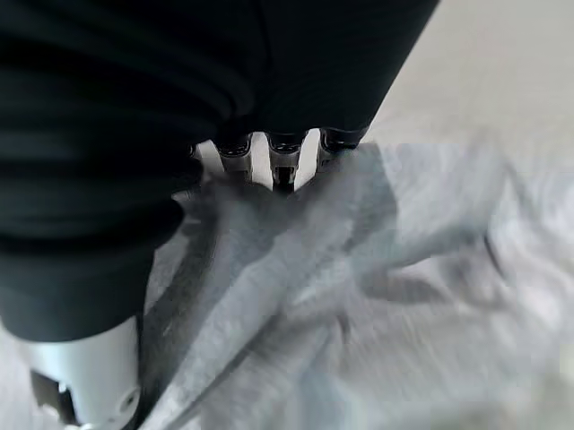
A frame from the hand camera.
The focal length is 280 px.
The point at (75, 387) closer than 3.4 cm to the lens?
no

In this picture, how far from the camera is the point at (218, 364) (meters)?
0.112 m

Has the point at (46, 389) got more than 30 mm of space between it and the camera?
yes

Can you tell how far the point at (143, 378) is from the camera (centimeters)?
10.4 cm

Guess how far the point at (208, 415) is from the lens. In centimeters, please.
10.6 cm

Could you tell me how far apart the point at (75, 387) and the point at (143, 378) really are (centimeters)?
4.1 cm

